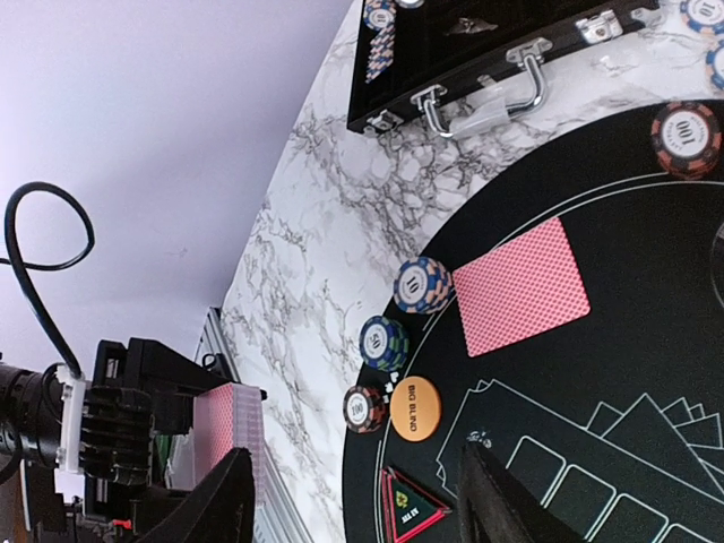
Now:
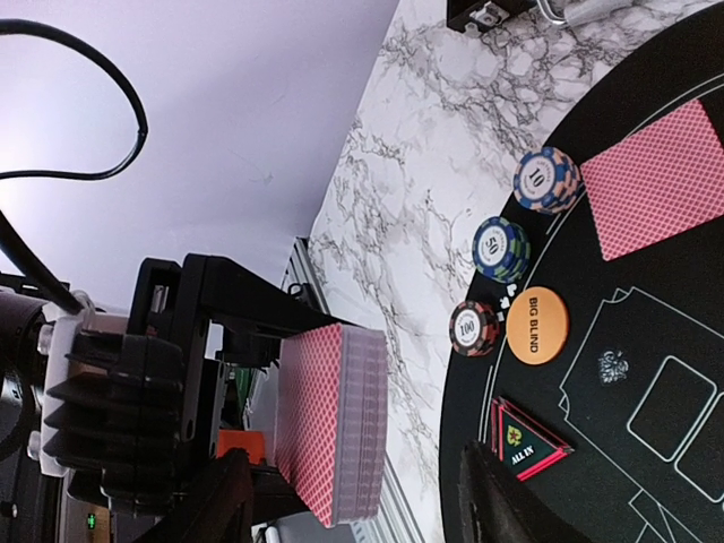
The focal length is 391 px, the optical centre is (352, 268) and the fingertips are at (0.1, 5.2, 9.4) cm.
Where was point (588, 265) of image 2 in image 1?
[457, 359]
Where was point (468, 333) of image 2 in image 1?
[358, 413]
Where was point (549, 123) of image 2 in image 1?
[429, 230]
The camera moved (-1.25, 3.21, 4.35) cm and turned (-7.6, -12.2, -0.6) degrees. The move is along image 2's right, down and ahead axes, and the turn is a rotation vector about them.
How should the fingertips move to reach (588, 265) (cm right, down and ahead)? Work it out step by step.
In image 1: (457, 359)
Lens distortion: too large to triangulate
Depth by eye ≈ 19.9 cm
Right of the camera ≈ 13.7 cm
Down from the camera ≈ -0.2 cm
Offset = (right, down, depth) - fingertips = (13.7, -0.2, 19.9) - (0.1, 5.2, 9.4) = (13.6, -5.4, 10.5) cm
Between the fingers? no
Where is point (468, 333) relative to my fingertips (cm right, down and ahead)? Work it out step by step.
In image 1: (358, 413)
Lens distortion: too large to triangulate
Depth by eye ≈ 26.6 cm
Right of the camera ≈ 8.2 cm
Down from the camera ≈ 4.6 cm
Offset = (right, down, depth) - fingertips = (8.2, 4.6, 26.6) - (0.1, 5.2, 9.4) = (8.1, -0.6, 17.2) cm
Between the fingers? no
